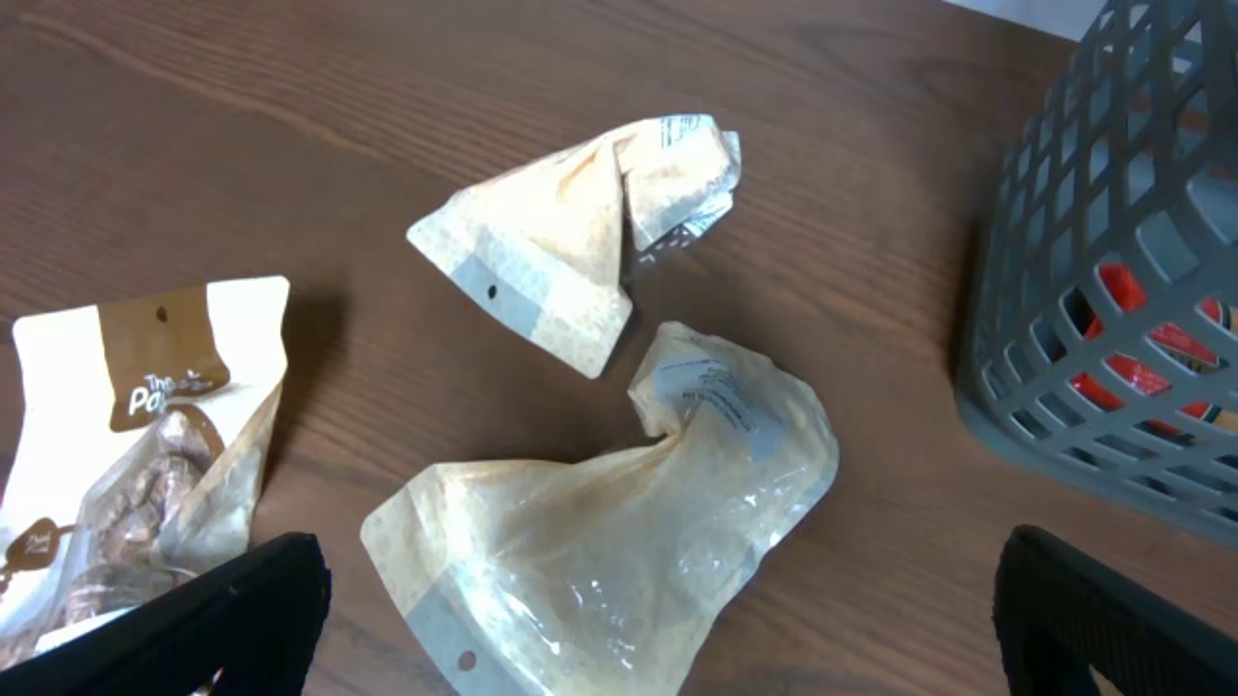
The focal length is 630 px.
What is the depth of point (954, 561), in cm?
31.5
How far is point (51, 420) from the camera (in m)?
0.308
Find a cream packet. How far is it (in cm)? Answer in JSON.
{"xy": [565, 571], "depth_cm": 26.0}
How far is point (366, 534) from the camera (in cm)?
24.5
